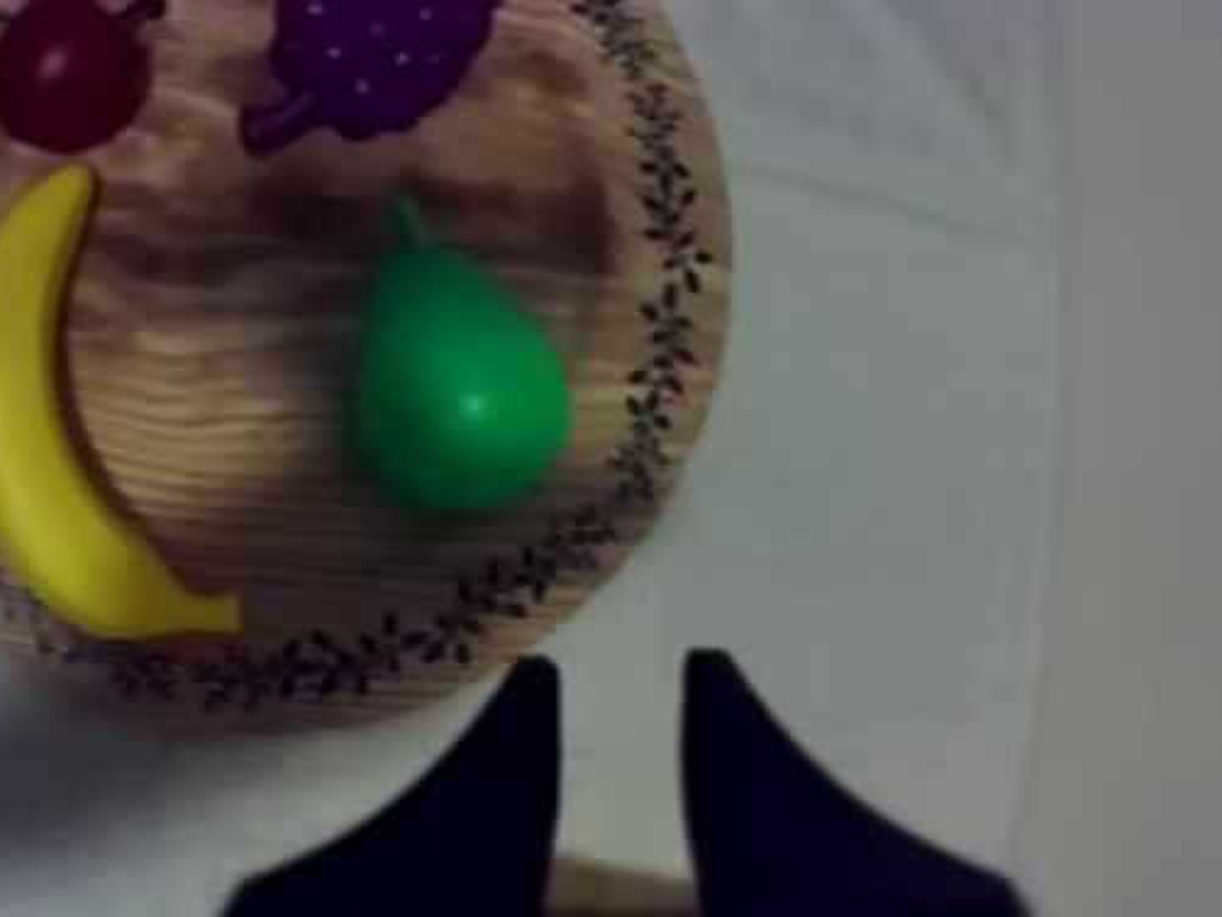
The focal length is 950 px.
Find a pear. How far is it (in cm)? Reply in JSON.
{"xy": [454, 403], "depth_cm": 24.4}
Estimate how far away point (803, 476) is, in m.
0.36
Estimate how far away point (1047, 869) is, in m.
0.42
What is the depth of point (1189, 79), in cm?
34.7
